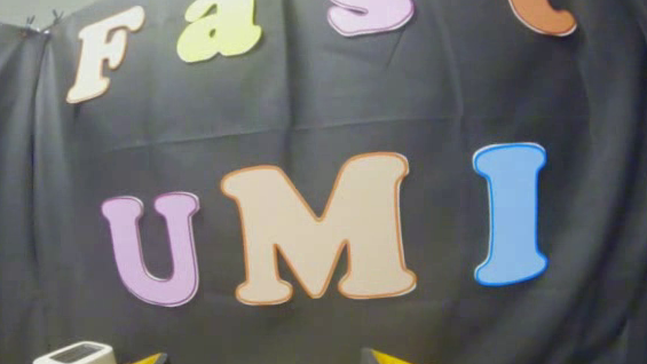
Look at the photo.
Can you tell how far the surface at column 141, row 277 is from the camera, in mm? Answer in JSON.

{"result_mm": 742}

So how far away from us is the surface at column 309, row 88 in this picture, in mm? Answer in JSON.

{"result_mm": 694}

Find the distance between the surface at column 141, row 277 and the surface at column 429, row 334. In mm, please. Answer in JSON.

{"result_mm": 648}

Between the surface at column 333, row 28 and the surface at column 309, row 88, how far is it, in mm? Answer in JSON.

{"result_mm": 160}

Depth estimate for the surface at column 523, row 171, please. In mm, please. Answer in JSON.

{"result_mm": 624}

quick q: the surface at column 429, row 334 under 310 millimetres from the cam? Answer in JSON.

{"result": false}

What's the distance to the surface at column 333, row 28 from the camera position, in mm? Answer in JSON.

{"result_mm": 693}

